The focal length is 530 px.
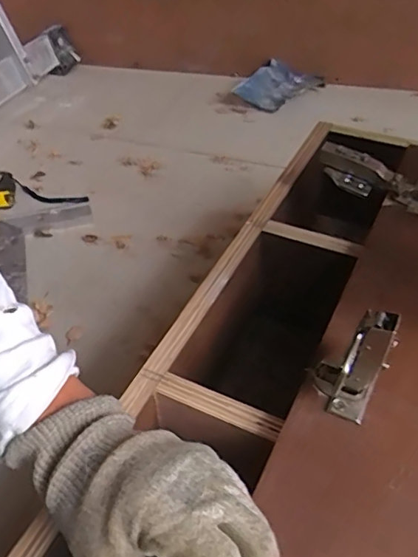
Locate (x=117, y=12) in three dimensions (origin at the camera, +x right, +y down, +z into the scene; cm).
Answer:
(-19.6, -56.3, 115.9)

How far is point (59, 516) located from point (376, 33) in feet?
4.25

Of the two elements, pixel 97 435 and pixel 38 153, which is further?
pixel 38 153

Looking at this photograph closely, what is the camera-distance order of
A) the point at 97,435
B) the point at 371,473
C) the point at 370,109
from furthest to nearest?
the point at 370,109 > the point at 371,473 > the point at 97,435

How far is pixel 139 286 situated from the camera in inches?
26.97

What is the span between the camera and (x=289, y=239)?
1.706 feet

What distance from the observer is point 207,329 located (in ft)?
2.09

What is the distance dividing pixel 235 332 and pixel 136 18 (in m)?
0.84

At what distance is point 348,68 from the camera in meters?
1.36

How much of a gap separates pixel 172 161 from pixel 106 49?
45.9 centimetres

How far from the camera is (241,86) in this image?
3.385 feet

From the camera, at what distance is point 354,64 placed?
4.411ft

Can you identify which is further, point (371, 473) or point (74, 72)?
point (74, 72)

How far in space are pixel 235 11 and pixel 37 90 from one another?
1.416 ft

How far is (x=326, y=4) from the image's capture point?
4.084ft

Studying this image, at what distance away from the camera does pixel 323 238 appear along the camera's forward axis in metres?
0.51

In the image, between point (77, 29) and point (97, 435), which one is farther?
point (77, 29)

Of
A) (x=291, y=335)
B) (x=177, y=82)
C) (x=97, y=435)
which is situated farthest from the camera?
(x=177, y=82)

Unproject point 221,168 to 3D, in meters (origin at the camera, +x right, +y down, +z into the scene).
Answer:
(0.020, -0.179, 0.879)

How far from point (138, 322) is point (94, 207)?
0.24m

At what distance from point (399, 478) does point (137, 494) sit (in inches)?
6.78

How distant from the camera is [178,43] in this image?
116.2cm

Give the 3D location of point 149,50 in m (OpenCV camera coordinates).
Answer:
(-0.131, -0.492, 1.181)
